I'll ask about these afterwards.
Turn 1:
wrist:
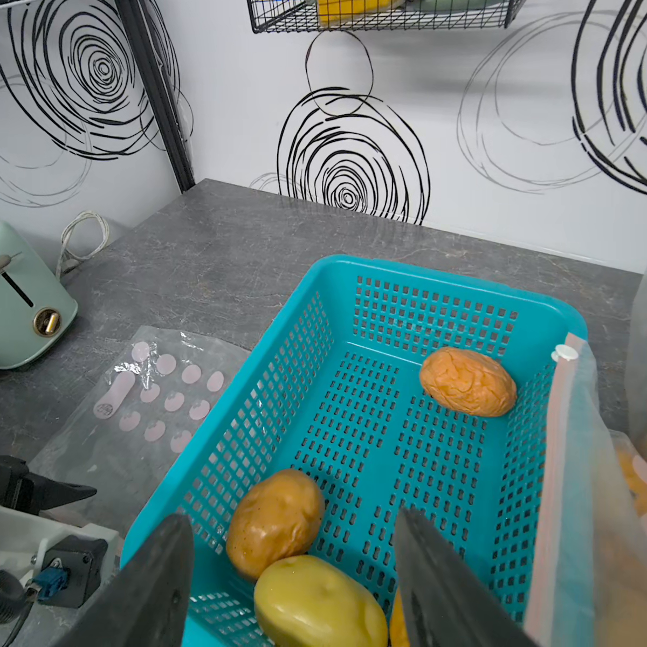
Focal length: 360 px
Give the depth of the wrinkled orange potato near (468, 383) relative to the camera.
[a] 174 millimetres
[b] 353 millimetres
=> [b] 353 millimetres
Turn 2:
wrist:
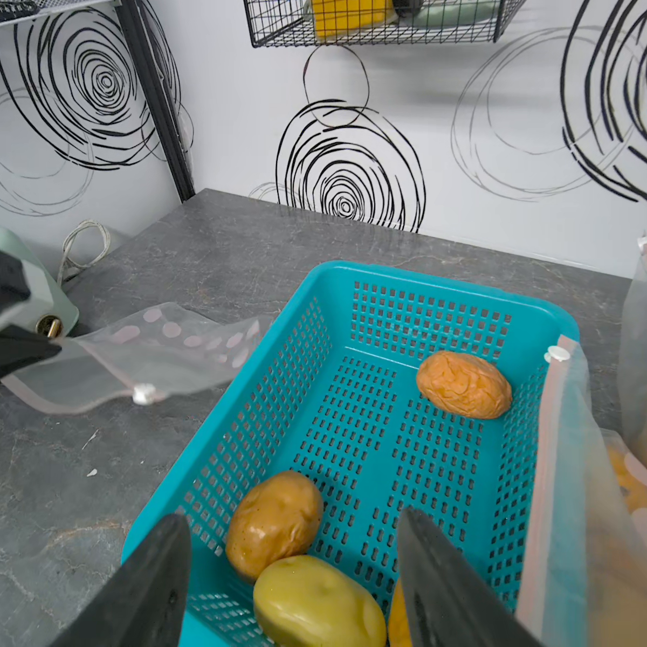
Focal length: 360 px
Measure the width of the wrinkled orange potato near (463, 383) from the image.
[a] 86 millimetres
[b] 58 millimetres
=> [b] 58 millimetres
